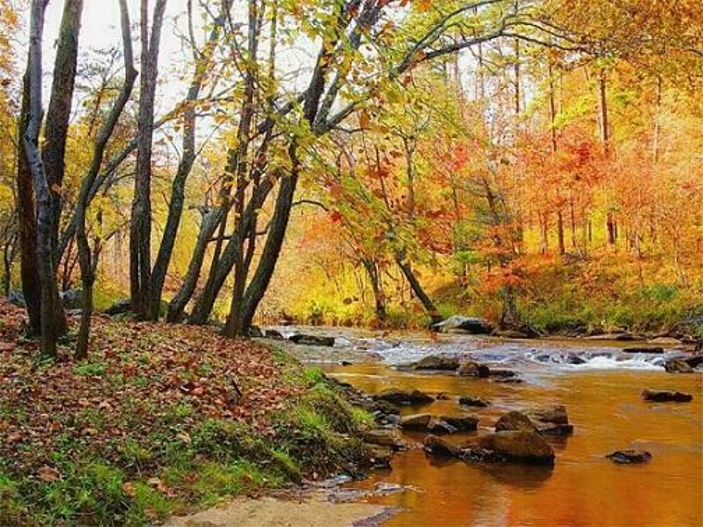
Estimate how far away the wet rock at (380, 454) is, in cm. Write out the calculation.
Edges: (364, 456), (392, 456)
Real span ≈ 32.1 cm
Span in pixels = 392 - 364 = 28 px
Focal length ≈ 730 px
Distance = focal length × real span / span in pixels = 730 × 32.1 / 28 = 836.9 cm
